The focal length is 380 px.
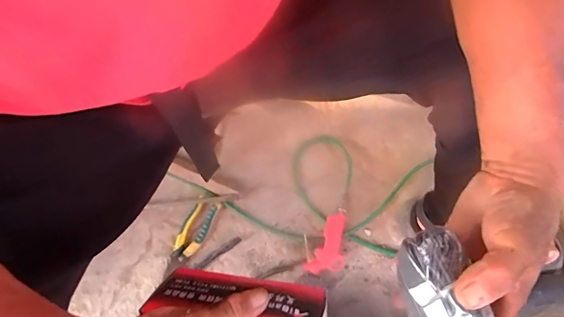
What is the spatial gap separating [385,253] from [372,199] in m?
0.113

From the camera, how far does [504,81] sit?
309 millimetres

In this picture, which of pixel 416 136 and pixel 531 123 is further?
pixel 416 136

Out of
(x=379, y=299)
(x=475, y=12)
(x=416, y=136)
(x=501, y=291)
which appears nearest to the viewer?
(x=501, y=291)

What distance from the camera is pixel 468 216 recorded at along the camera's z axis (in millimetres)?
327

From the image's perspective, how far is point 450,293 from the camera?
26.1 cm

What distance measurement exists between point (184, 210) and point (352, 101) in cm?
45.4

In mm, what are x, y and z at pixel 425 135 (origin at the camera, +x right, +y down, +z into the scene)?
(315, -50, 842)

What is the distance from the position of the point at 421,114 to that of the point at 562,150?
1.948ft

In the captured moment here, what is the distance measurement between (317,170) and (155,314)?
1.873ft

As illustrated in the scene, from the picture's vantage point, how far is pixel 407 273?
300mm

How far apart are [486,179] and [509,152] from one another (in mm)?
28

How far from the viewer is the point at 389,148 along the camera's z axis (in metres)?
0.850

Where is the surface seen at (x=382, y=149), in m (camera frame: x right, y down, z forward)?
(0.224, -0.019, 0.848)

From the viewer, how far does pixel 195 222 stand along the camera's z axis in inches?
30.47

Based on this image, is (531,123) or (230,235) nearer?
(531,123)

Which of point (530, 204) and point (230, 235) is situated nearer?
point (530, 204)

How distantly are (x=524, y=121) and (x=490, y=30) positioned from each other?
80 mm

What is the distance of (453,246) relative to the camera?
10.89 inches

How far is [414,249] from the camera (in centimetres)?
28.5

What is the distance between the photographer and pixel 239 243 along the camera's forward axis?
0.764 meters

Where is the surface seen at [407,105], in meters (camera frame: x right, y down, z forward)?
(0.288, -0.121, 0.875)

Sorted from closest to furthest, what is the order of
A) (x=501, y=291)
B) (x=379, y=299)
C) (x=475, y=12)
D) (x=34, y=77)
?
1. (x=501, y=291)
2. (x=34, y=77)
3. (x=475, y=12)
4. (x=379, y=299)
